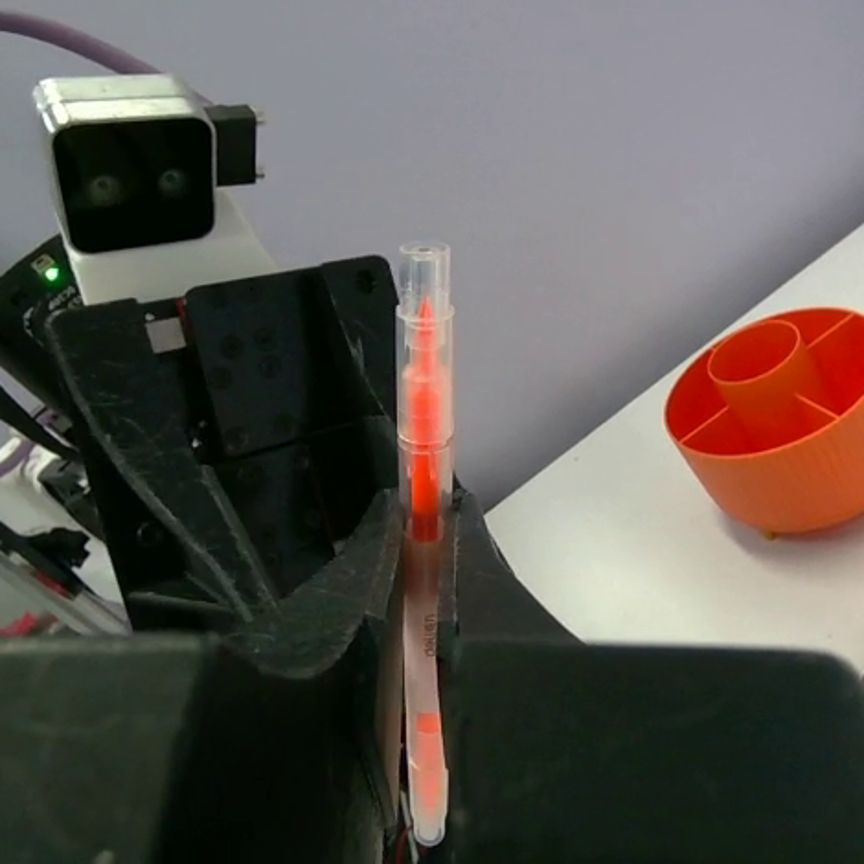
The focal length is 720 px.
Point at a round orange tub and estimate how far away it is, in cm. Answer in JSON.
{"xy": [791, 418], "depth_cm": 46.4}
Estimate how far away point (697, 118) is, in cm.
70.7
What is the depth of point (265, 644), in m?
0.07
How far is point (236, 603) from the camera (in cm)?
15.8
